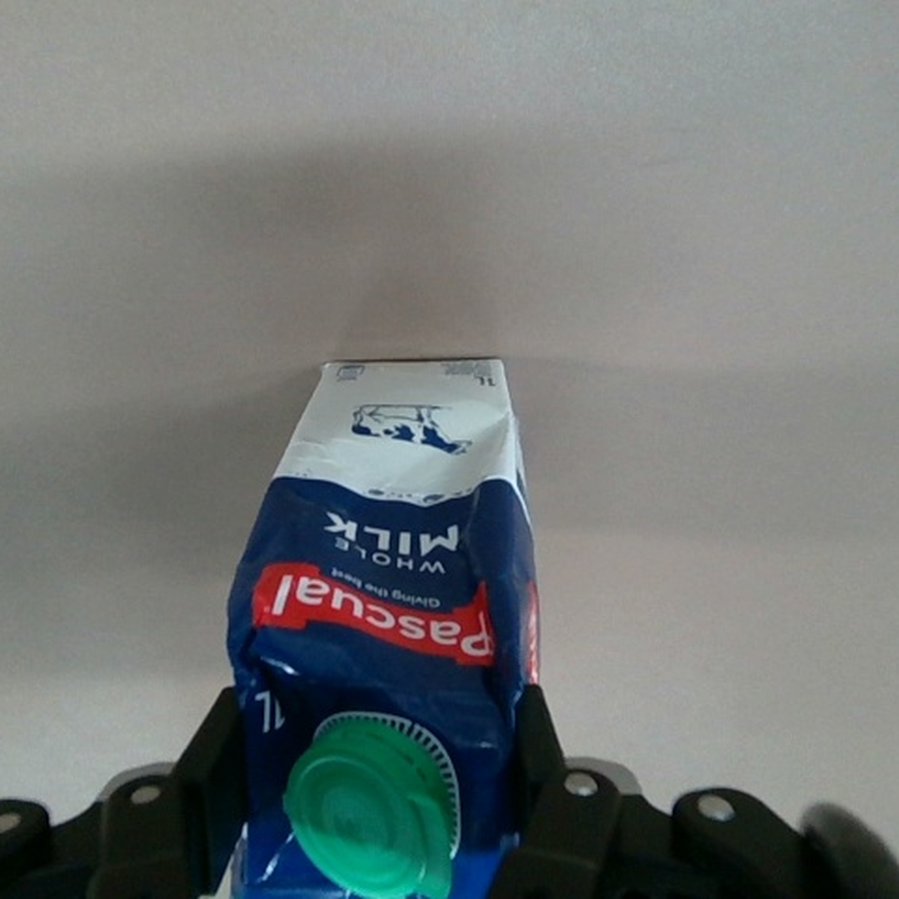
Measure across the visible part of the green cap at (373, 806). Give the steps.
Real size: about 3.3 cm
Opposite edges: (283, 806), (456, 806)
Apparent size = 456 - 283 = 173 px
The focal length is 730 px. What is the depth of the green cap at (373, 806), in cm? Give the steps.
Distance from the camera = focal length * real size / apparent size = 730 * 3.3 / 173 = 13.9 cm
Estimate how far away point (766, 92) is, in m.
0.25
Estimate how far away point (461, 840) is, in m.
0.14
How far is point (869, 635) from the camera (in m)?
0.36
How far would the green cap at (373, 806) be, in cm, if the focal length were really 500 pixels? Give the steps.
Distance from the camera = focal length * real size / apparent size = 500 * 3.3 / 173 = 9.5 cm
